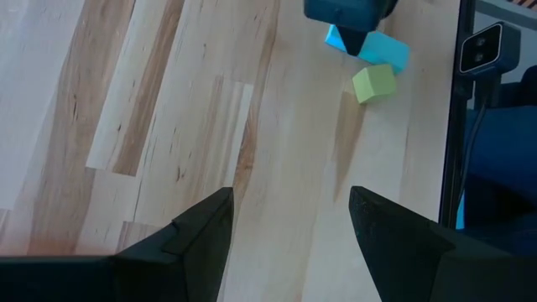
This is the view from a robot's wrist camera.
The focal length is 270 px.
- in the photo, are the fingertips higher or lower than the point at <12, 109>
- lower
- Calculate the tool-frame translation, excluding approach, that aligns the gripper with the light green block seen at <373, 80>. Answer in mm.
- right 93mm, then up 31mm
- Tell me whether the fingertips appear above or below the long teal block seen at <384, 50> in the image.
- below
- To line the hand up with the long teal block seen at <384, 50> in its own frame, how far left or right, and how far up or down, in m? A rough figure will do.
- right 0.12m, then up 0.06m
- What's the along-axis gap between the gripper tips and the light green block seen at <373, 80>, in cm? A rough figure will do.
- 19cm
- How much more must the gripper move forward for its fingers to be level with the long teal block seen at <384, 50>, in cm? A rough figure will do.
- 22cm
